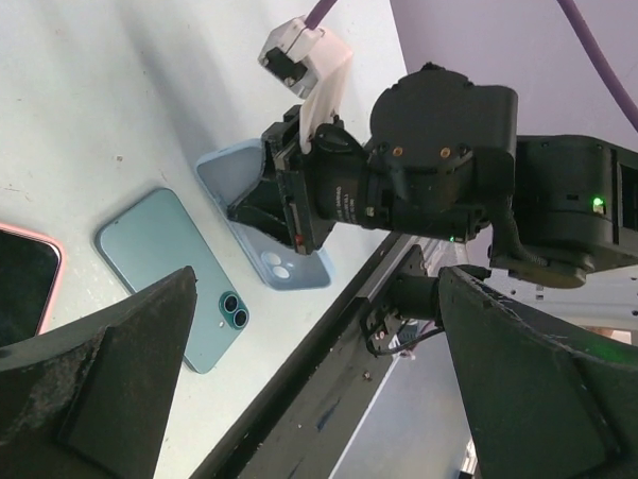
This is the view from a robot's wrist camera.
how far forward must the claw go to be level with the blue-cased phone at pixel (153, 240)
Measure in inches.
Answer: Approx. 4.2 inches.
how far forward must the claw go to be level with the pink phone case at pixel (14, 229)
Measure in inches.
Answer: Approx. 2.7 inches.
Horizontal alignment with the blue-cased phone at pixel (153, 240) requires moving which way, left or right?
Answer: Left.
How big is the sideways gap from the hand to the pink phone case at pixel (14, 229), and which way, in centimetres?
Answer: 17.5 centimetres left.
